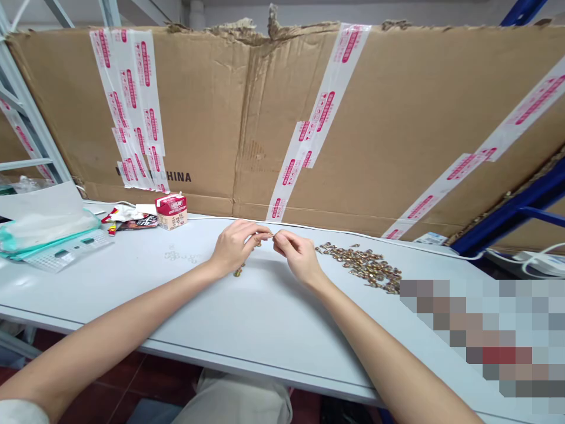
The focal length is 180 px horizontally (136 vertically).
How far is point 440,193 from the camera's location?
21.29 inches

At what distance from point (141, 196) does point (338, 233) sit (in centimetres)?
58.5

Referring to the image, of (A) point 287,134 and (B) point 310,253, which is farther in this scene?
(A) point 287,134

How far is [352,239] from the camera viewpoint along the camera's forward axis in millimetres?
548

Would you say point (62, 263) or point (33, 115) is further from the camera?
point (33, 115)

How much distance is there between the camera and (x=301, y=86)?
35.7cm

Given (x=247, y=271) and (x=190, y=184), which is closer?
(x=247, y=271)

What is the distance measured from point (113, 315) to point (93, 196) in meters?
0.543

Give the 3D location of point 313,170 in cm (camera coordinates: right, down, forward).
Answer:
(6.4, -12.8, 46.3)

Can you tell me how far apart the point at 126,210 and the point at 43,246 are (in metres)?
0.174

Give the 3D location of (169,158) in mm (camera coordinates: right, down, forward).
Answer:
(-281, -179, 404)

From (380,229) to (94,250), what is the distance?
2.303 ft

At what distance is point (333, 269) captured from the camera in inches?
16.60

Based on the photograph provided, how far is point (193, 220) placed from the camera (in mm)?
462

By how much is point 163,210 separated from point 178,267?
0.570 feet

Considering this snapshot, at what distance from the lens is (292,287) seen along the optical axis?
342mm

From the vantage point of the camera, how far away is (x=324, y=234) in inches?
21.32

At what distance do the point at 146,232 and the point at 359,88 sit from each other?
57.0 cm

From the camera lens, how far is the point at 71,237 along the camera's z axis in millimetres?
261

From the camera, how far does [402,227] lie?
23.67 inches

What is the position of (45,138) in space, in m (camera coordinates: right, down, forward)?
(-0.593, -0.252, 0.318)
